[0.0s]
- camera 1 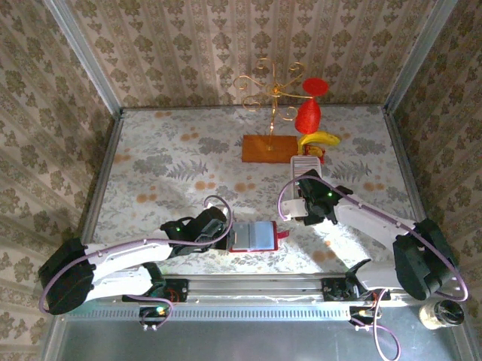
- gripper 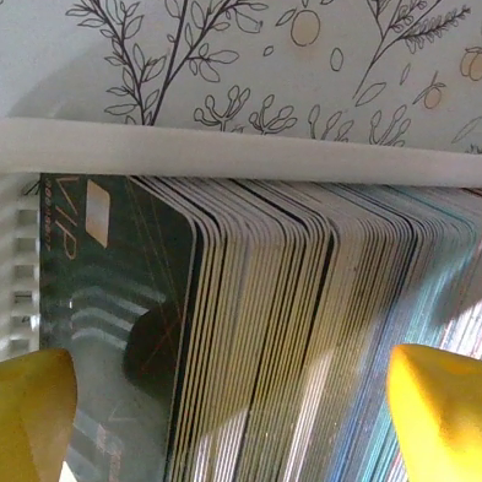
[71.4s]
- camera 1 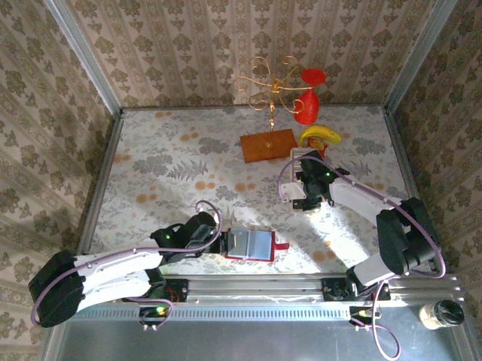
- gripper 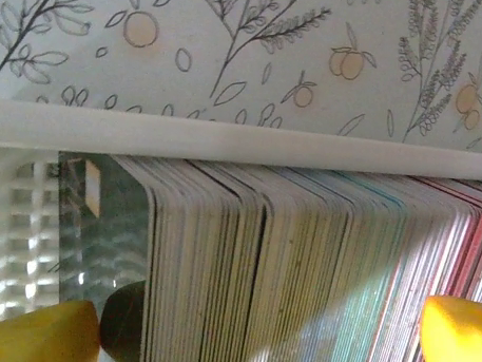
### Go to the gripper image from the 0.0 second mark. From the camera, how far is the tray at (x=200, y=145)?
7.7 centimetres.

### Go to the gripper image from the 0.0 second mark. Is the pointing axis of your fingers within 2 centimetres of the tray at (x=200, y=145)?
No.

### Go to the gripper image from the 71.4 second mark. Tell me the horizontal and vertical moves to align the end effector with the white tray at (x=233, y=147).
0.6 centimetres to the left, then 3.8 centimetres up.

